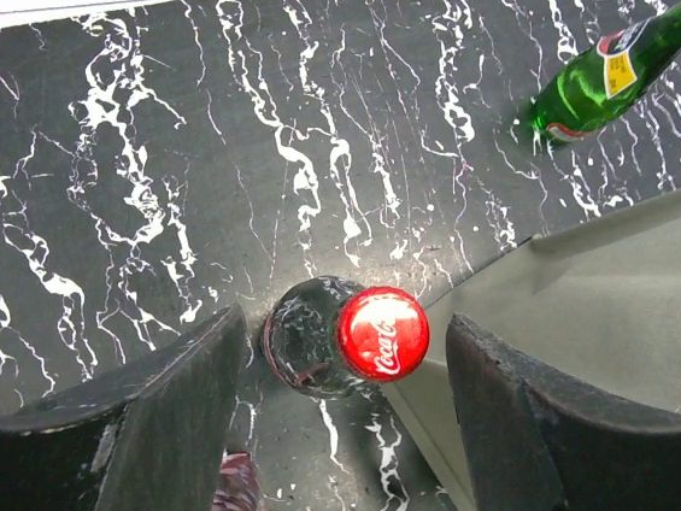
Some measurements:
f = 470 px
Q1. What's farther from the viewpoint: the canvas bag @ 622,282 or the surface at 423,231? Return JSON.
A1. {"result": "surface at 423,231"}

Q2. camera to the surface at 9,412 distance pls
I need it in cm. Roughly is fine. Return JSON.
A2. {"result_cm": 36}

Q3. Tell me how far into the scene the surface at 105,88 sits, measured from the camera. I need it in cm. Roughly is fine. Return JSON.
A3. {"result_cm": 42}

Q4. Depth reading at the marbled table @ 153,150 in cm? Roughly is fine. Return JSON.
A4. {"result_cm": 41}

Q5. How far back from the lens is the surface at 506,41 in cm? Roughly is fine. Return JSON.
A5. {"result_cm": 50}

Q6. Can you tell how far the surface at 245,92 is from the camera in cm? Roughly is fine. Return JSON.
A6. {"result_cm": 44}

